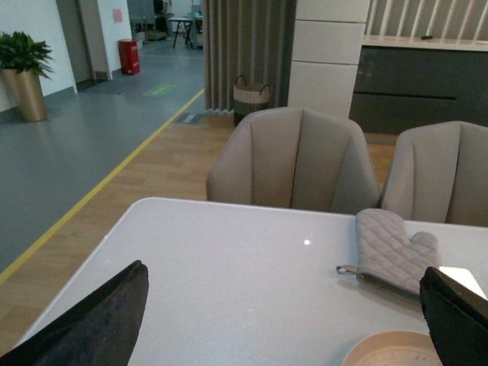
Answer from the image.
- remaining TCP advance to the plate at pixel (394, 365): 196 mm.
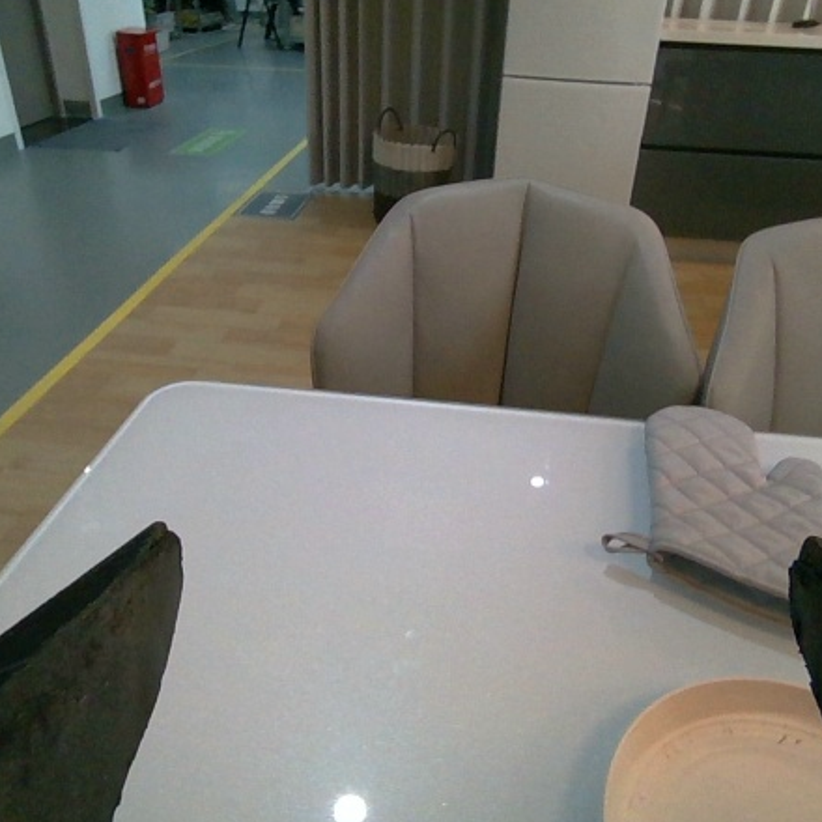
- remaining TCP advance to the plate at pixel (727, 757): 196 mm.
